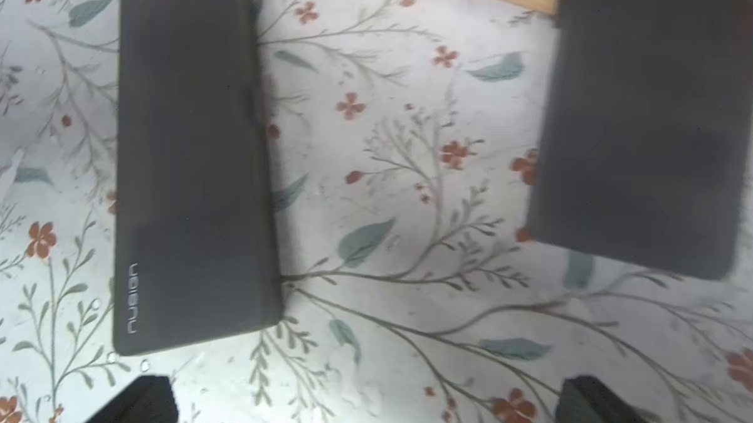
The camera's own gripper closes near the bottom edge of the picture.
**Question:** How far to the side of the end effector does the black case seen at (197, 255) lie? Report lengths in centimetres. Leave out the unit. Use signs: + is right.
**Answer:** -7.8

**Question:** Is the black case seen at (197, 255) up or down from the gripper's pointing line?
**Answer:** down

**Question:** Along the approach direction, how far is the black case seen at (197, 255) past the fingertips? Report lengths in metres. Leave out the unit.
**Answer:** 0.092

